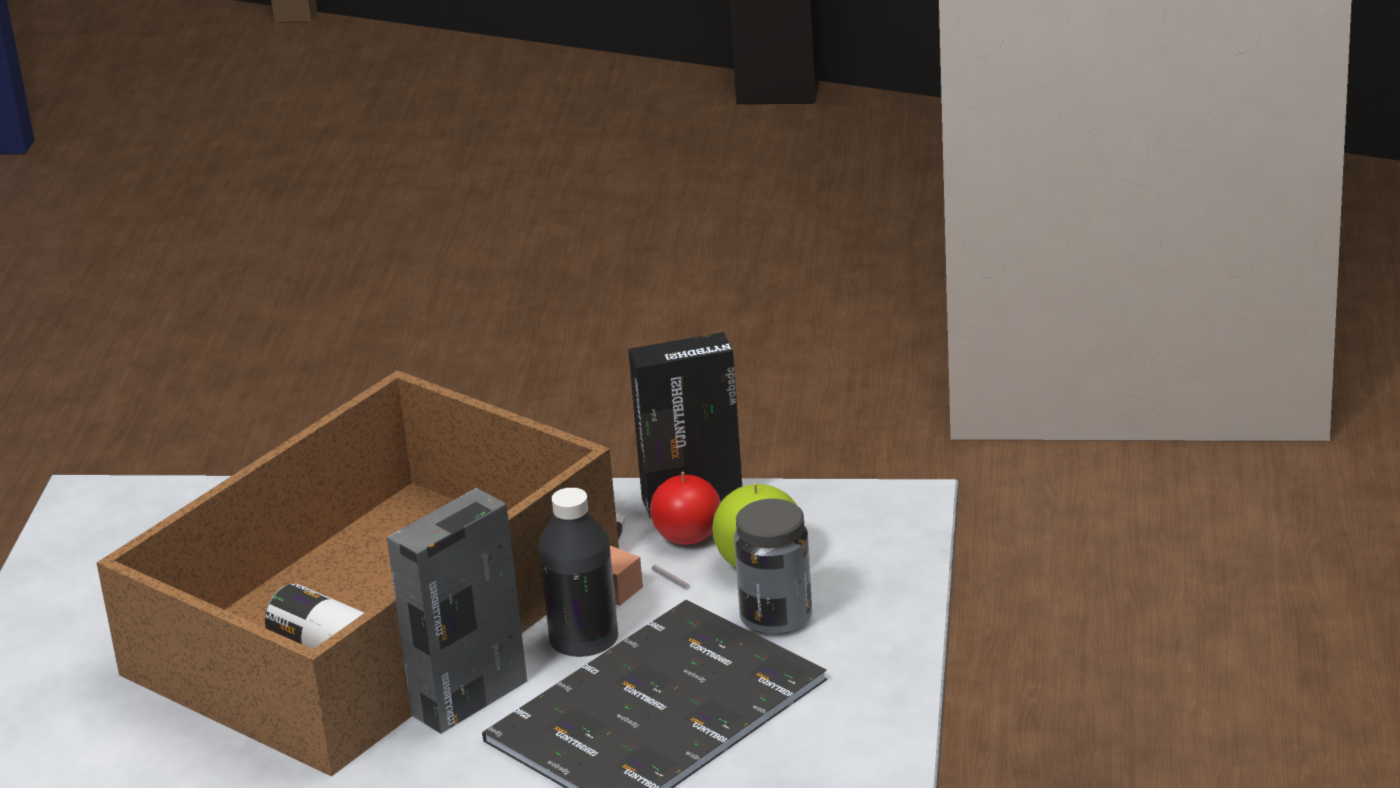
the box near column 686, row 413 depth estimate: 2.78 meters
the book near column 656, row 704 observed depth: 2.56 meters
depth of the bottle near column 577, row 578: 2.60 meters
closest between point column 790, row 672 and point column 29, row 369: point column 790, row 672
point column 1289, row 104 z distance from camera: 4.04 meters
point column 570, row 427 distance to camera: 4.47 meters
